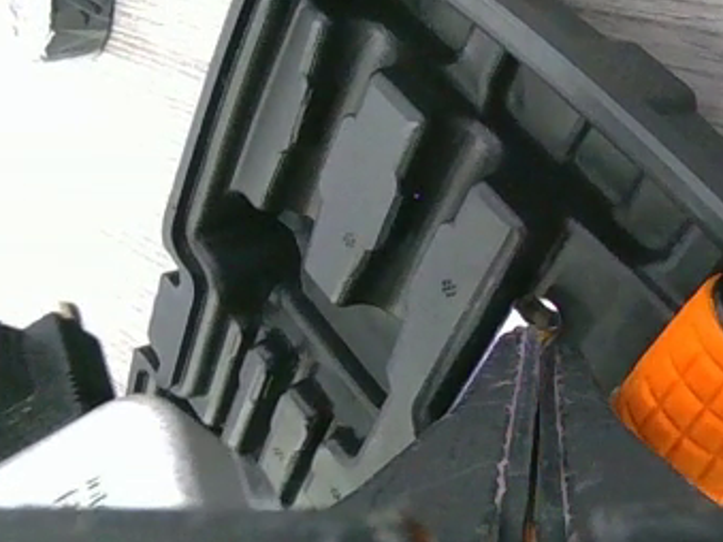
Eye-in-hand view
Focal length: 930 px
The distance from the orange ribbed handle near <721, 391> to the case near <372, 167> is 7.6 centimeters.
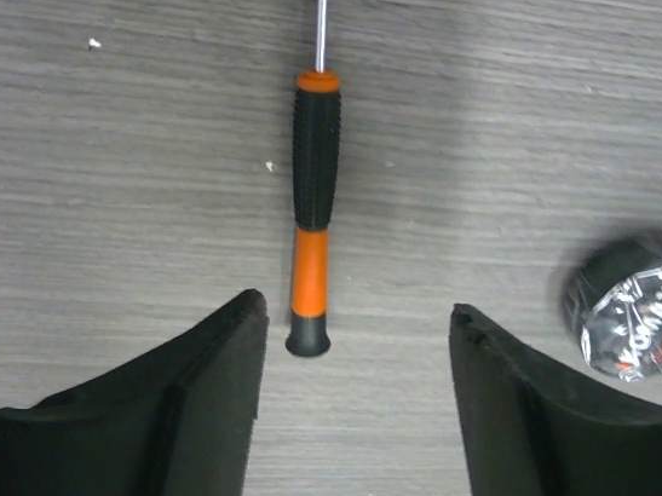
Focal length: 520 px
The distance from the spot at <216, 480> to the spot at <324, 5> is 11.5 centimeters.
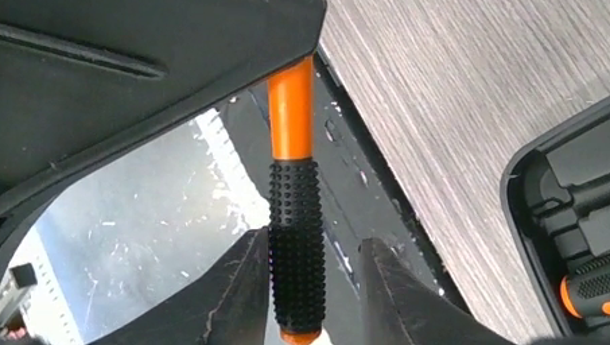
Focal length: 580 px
The distance from the spot at <555, 225> to the knurled black grip near <296, 243> is 20.9 centimeters.
